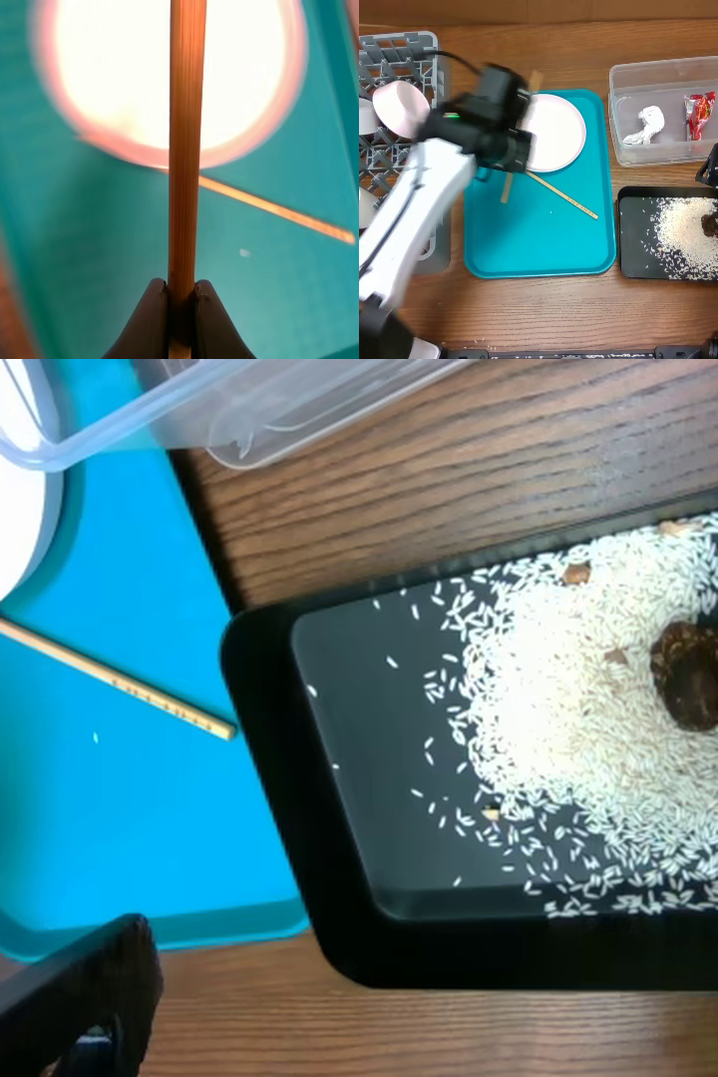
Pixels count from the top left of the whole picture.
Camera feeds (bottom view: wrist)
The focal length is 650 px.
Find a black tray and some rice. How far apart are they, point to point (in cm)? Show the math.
Black tray: at (264, 678), depth ≈ 29.4 cm
Rice: at (613, 759), depth ≈ 27.3 cm
Difference across the image ≈ 15.7 cm
Depth difference = 29.4 - 27.3 = 2.1 cm
Straight-line distance = sqrt(difference across the image^2 + depth difference^2) = sqrt(15.7^2 + 2.1^2) = 15.8 cm
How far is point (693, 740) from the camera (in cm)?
26.1
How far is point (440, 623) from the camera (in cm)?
28.0
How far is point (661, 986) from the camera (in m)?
0.267
